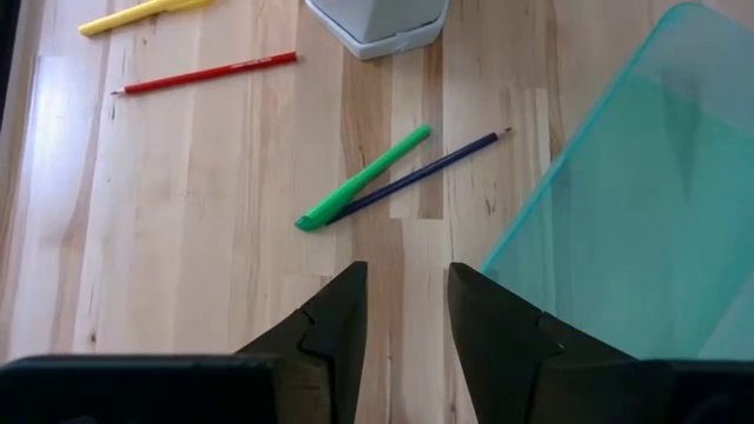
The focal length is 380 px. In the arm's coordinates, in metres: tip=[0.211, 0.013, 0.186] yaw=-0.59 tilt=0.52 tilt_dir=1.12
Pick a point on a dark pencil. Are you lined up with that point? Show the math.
Dark pencil: pixel (372, 198)
Where the gripper would land: (413, 279)
Error right in the image: about -0.033 m
Error up in the image: about 0.066 m
Image right, in the arm's axes = (cos(yaw), sin(yaw)) = (cos(-0.59), sin(-0.59)) = (0.831, -0.556)
Image up, in the arm's axes = (-sin(yaw), cos(yaw)) = (0.556, 0.831)
Move = error right * image right + error up * image up = -0.033 * (0.831, -0.556) + 0.066 * (0.556, 0.831) = (0.009, 0.073) m
Target = tip + move = (0.211, 0.013) + (0.009, 0.073) = (0.220, 0.086) m
Length of the move = sqrt(0.009^2 + 0.073^2) = 0.074 m
Lined up (within 0.02 m)? 0.074 >= 0.02, so no
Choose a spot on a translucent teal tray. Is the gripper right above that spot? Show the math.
Translucent teal tray: pixel (624, 252)
Where the gripper would land: (413, 279)
Error right in the image: about 0.166 m
Error up in the image: about 0.020 m
Image right, in the arm's axes = (cos(yaw), sin(yaw)) = (cos(-0.59), sin(-0.59)) = (0.831, -0.556)
Image up, in the arm's axes = (-sin(yaw), cos(yaw)) = (0.556, 0.831)
Move = error right * image right + error up * image up = 0.166 * (0.831, -0.556) + 0.020 * (0.556, 0.831) = (0.149, -0.076) m
Target = tip + move = (0.211, 0.013) + (0.149, -0.076) = (0.360, -0.063) m
Length of the move = sqrt(0.149^2 + (-0.076)^2) = 0.167 m
Lined up (within 0.02 m)? 0.167 >= 0.02, so no
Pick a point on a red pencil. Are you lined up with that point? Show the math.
Red pencil: pixel (286, 58)
Where the gripper would land: (413, 279)
Error right in the image: about -0.109 m
Error up in the image: about 0.194 m
Image right, in the arm's axes = (cos(yaw), sin(yaw)) = (cos(-0.59), sin(-0.59)) = (0.831, -0.556)
Image up, in the arm's axes = (-sin(yaw), cos(yaw)) = (0.556, 0.831)
Move = error right * image right + error up * image up = -0.109 * (0.831, -0.556) + 0.194 * (0.556, 0.831) = (0.017, 0.222) m
Target = tip + move = (0.211, 0.013) + (0.017, 0.222) = (0.228, 0.235) m
Length of the move = sqrt(0.017^2 + 0.222^2) = 0.223 m
Lined up (within 0.02 m)? 0.223 >= 0.02, so no
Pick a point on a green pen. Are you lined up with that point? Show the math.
Green pen: pixel (321, 213)
Where the gripper would land: (413, 279)
Error right in the image: about -0.074 m
Error up in the image: about 0.054 m
Image right, in the arm's axes = (cos(yaw), sin(yaw)) = (cos(-0.59), sin(-0.59)) = (0.831, -0.556)
Image up, in the arm's axes = (-sin(yaw), cos(yaw)) = (0.556, 0.831)
Move = error right * image right + error up * image up = -0.074 * (0.831, -0.556) + 0.054 * (0.556, 0.831) = (-0.031, 0.086) m
Target = tip + move = (0.211, 0.013) + (-0.031, 0.086) = (0.180, 0.099) m
Length of the move = sqrt((-0.031)^2 + 0.086^2) = 0.091 m
Lined up (within 0.02 m)? 0.091 >= 0.02, so no
